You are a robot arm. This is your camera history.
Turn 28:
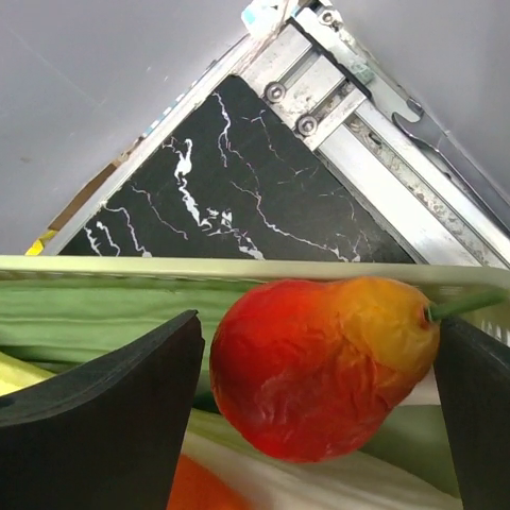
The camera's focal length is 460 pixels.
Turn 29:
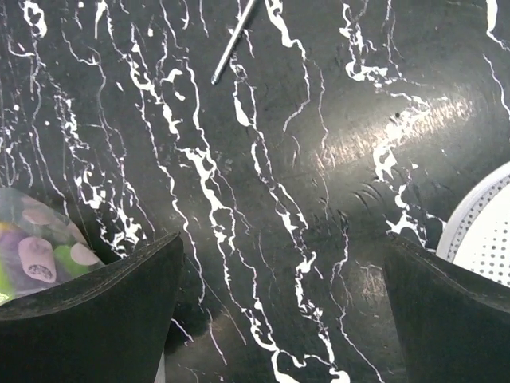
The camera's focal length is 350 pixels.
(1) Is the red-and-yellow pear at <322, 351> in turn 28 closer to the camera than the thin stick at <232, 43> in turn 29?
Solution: Yes.
